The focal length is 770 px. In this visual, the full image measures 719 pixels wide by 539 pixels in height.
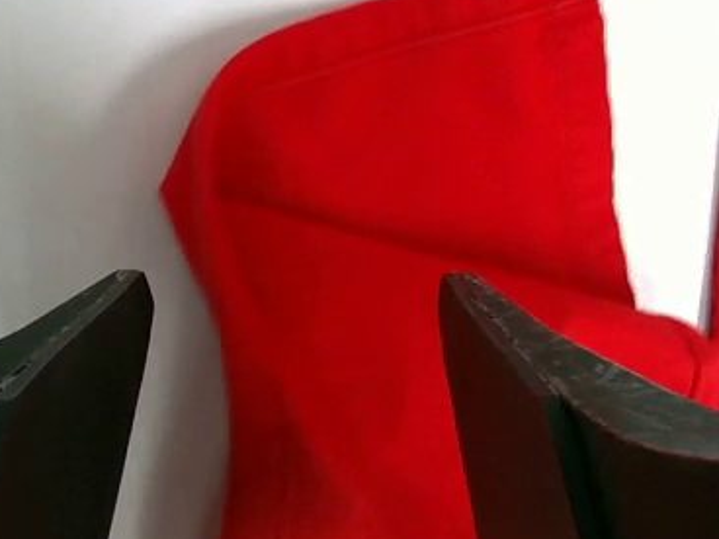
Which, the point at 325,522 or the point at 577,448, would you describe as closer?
the point at 577,448

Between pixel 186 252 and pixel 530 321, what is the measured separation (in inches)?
3.29

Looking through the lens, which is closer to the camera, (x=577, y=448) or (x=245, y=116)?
(x=577, y=448)

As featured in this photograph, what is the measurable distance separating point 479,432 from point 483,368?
0.011m

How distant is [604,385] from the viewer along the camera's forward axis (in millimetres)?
91

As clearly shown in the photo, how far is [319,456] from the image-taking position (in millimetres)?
196

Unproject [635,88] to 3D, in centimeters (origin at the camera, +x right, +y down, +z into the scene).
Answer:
(8.7, -5.7, 24.0)

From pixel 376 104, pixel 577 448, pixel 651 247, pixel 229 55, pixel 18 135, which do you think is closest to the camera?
pixel 577 448

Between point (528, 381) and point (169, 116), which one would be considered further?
point (169, 116)

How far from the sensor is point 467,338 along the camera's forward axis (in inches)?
5.06

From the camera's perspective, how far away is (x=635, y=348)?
257 millimetres

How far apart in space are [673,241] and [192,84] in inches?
7.11

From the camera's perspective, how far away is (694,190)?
26.8 cm

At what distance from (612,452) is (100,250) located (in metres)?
0.119

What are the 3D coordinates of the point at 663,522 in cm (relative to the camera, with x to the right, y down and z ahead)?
(2.2, 1.8, 5.8)

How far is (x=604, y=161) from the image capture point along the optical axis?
0.235m

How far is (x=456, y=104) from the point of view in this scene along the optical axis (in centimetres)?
19.9

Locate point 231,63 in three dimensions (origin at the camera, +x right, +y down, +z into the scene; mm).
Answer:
(-28, -45, 163)

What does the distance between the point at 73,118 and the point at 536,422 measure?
108 millimetres

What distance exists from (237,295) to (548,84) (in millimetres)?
108

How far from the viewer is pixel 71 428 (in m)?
0.106

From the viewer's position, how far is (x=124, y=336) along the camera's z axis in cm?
13.2

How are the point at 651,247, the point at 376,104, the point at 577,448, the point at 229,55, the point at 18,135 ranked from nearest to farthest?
the point at 577,448 < the point at 18,135 < the point at 229,55 < the point at 376,104 < the point at 651,247
